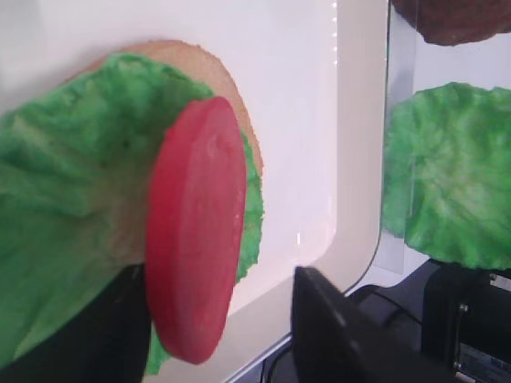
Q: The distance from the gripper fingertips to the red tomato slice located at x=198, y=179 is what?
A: Approximately 3.0 cm
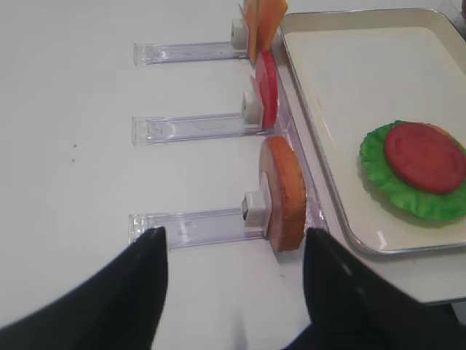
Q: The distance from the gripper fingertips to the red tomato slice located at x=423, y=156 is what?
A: Approximately 30.7 cm
